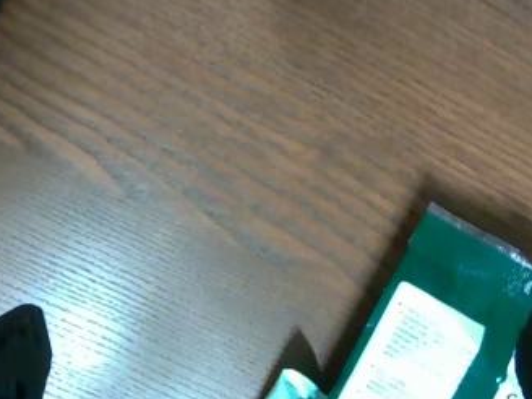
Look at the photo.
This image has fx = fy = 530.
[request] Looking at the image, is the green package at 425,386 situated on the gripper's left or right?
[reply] Right.
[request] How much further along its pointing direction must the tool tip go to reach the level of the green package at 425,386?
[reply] Approximately 0.123 m.
